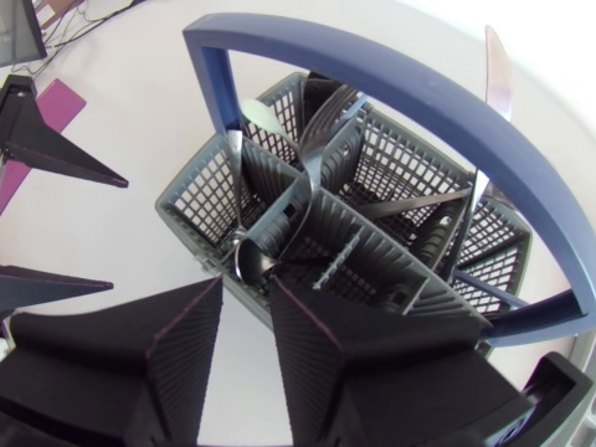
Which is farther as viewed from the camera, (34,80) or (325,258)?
(34,80)

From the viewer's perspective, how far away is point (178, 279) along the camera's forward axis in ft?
0.87

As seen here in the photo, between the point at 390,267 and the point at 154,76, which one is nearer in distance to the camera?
the point at 390,267

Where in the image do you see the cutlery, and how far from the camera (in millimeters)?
(261, 116), 175 millimeters

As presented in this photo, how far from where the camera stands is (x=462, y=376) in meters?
0.04

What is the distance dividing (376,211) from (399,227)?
54 millimetres

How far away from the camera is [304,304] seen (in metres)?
0.07

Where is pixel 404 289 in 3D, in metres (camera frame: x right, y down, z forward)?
(0.068, 0.042, 0.166)

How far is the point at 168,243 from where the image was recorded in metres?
0.28

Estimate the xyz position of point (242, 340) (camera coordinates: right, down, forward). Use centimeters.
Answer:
(-4.8, 11.0, 24.4)

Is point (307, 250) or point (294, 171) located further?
point (307, 250)

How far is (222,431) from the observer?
0.21 meters

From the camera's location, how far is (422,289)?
0.522ft

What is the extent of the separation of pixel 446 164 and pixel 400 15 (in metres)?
0.45

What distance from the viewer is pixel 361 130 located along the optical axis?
204mm

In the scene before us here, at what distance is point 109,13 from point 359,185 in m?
0.90

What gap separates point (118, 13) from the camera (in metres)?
0.51
